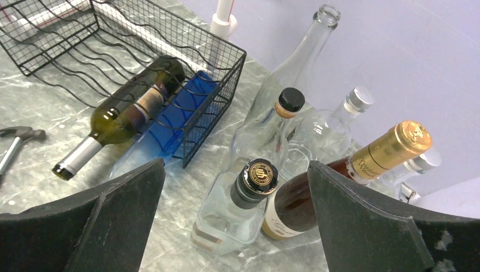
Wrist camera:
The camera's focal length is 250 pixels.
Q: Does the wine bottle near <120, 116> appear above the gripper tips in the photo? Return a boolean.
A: true
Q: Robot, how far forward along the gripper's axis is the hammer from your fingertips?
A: about 18.4cm
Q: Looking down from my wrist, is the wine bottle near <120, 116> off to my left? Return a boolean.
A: true
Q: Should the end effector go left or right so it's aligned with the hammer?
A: left
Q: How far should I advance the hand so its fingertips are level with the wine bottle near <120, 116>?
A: about 20.2cm
